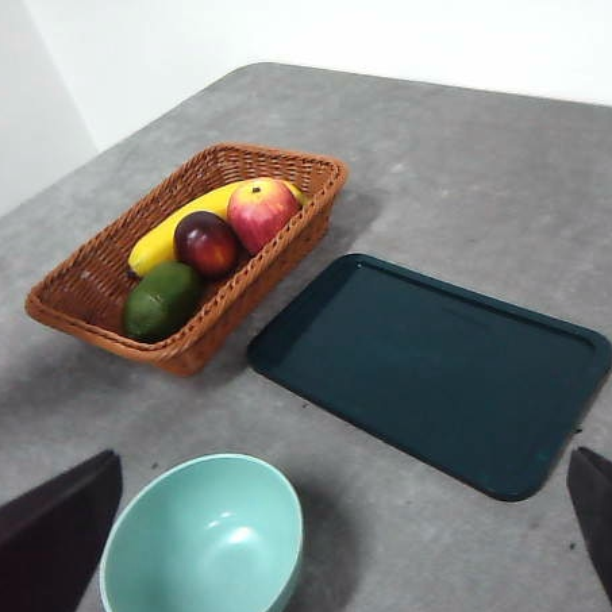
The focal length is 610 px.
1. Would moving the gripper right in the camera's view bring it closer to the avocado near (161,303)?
no
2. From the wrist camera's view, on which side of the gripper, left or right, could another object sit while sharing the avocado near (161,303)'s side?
left
